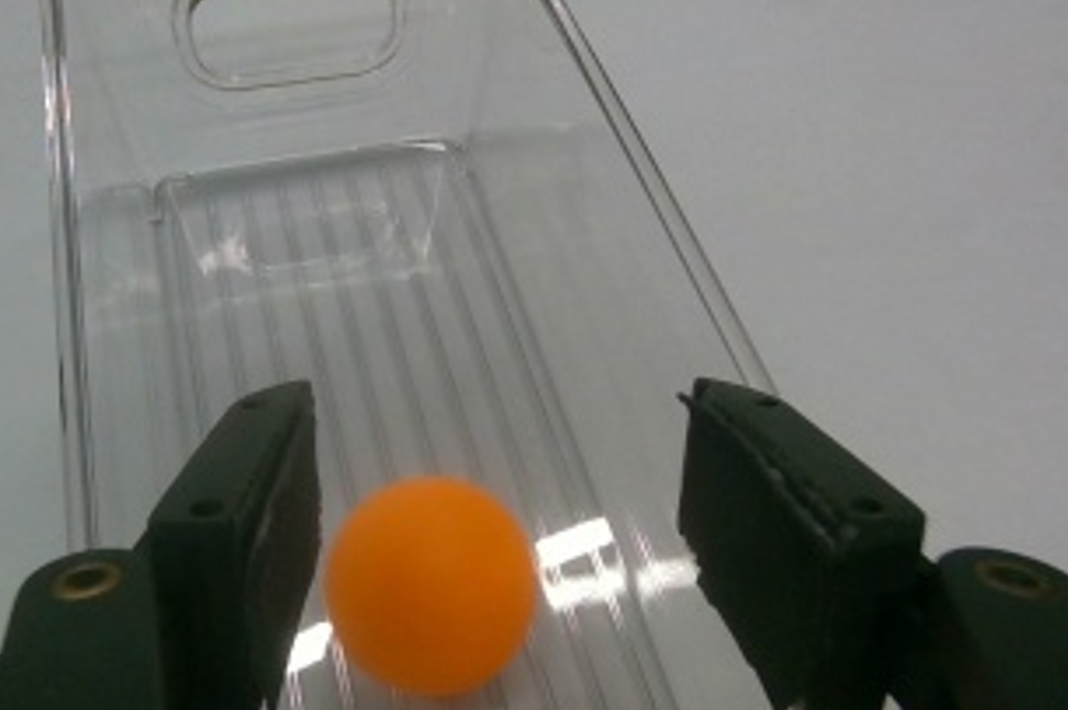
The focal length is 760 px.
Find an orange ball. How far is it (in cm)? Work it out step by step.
Location: (428, 575)
Edge pixels: (430, 477), (430, 694)
Span in pixels = 694 - 477 = 217 px
Actual span ≈ 4.0 cm
Depth = focal length × actual span / span in pixels = 760 × 4.0 / 217 = 14.0 cm
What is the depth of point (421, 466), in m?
0.18
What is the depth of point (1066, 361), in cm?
20.8
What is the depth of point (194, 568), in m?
0.07
